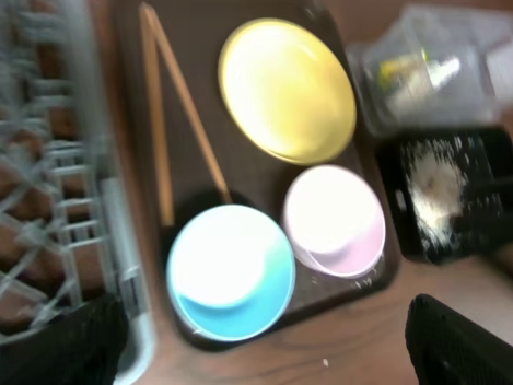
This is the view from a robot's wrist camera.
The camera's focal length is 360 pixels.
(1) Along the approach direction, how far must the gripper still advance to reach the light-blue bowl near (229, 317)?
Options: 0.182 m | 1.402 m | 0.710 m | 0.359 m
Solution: 0.182 m
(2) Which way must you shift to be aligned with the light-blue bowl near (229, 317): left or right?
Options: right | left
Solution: left
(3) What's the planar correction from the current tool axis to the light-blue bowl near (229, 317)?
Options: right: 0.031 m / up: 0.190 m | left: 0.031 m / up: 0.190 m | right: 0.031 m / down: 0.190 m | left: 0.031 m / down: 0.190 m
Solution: left: 0.031 m / down: 0.190 m
